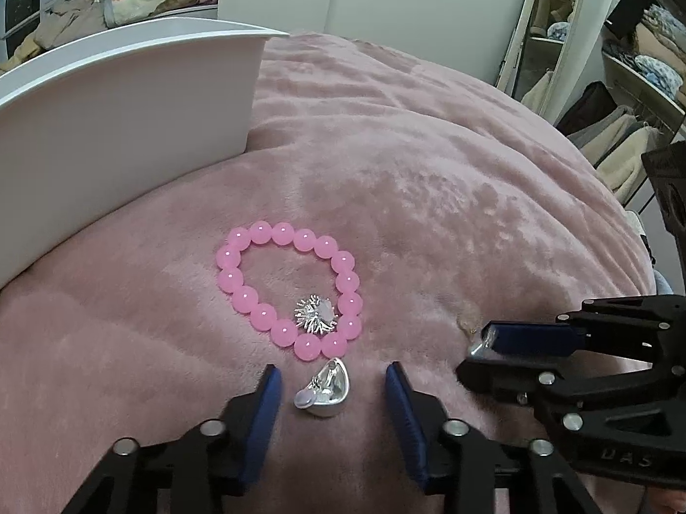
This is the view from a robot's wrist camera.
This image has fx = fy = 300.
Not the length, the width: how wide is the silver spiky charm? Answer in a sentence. The width across the silver spiky charm works out to 0.020m.
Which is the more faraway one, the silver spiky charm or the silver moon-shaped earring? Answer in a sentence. When the silver spiky charm and the silver moon-shaped earring are compared by camera distance, the farther is the silver spiky charm.
